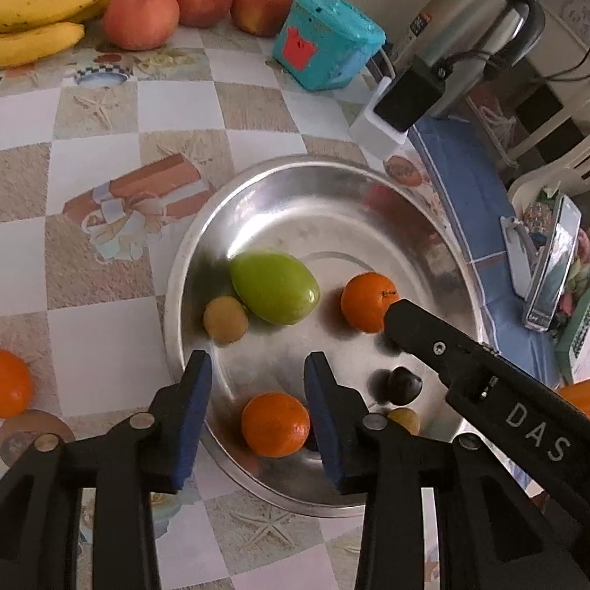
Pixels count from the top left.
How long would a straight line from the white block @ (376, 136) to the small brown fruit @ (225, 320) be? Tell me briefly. Estimated: 22.3 centimeters.
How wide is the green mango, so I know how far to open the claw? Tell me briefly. Best guess: 4.0 centimeters.
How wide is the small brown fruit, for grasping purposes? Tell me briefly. Just about 2.5 centimeters.
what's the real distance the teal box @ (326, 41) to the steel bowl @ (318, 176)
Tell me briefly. approx 14.2 centimeters
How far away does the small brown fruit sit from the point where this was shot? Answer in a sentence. Its depth is about 17.0 centimeters.
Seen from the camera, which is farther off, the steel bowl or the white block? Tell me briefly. Looks like the white block.
